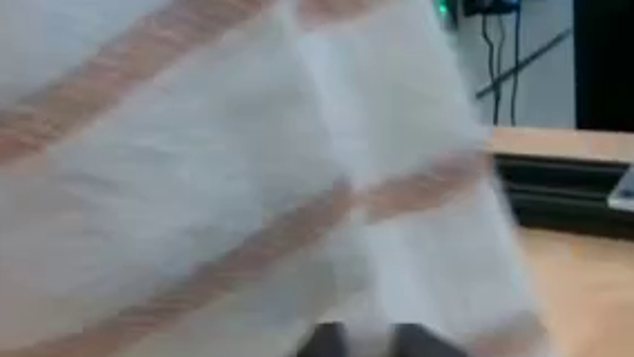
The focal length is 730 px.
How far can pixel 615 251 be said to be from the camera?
416mm

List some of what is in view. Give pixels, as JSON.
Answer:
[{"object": "towel", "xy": [364, 335]}]

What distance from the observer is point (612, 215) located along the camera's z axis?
1.395ft

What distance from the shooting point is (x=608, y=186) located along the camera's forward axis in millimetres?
470

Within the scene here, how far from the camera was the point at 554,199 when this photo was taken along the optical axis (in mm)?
453

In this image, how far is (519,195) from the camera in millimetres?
473
